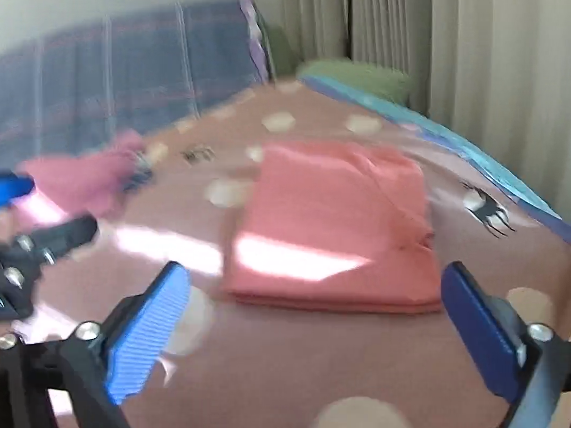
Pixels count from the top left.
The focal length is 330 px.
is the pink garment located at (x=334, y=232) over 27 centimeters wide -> no
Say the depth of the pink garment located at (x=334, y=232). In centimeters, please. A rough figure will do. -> 31 centimeters
